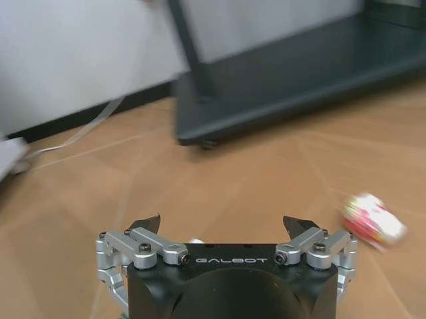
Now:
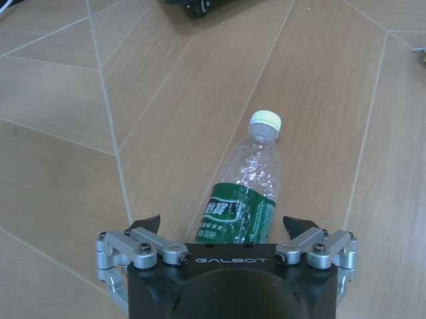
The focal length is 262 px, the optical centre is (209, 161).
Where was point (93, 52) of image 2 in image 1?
[132, 162]
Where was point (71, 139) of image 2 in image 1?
[91, 225]
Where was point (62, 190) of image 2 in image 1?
[70, 262]
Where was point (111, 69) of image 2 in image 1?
[136, 178]
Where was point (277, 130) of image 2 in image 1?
hidden
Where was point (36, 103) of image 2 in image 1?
[84, 192]
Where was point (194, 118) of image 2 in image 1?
[168, 228]
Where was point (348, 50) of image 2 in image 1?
[292, 197]
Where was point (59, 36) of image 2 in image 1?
[118, 146]
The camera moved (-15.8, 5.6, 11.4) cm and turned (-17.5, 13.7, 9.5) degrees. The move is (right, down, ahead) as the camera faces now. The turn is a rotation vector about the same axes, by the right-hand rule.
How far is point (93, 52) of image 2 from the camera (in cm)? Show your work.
Same point in image 1: (132, 162)
Lens distortion: small
Without the rotation = (132, 162) rotated by (17.5, -13.7, -9.5) degrees = (46, 96)
Disparity in x = 46 − 93 = -47 px
Pixels from centre = 46 − 209 = -163 px
Depth = (focal length × move right − pixels from centre × move ahead) ÷ disparity = (262 × (-15.8) − (-163) × 11.4) ÷ (-47) = (-4139.6 − (-1858.2)) ÷ (-47) = -2281.4 ÷ (-47) = 48.5 cm
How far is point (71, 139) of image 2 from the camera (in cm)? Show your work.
Same point in image 1: (91, 225)
Lens distortion: small
Without the rotation = (91, 225) rotated by (17.5, -13.7, -9.5) degrees = (19, 173)
Disparity in x = 19 − 71 = -52 px
Pixels from centre = 19 − 209 = -190 px
Depth = (focal length × move right − pixels from centre × move ahead) ÷ disparity = (262 × (-15.8) − (-190) × 11.4) ÷ (-52) = (-4139.6 − (-2166)) ÷ (-52) = -1973.6 ÷ (-52) = 38.0 cm
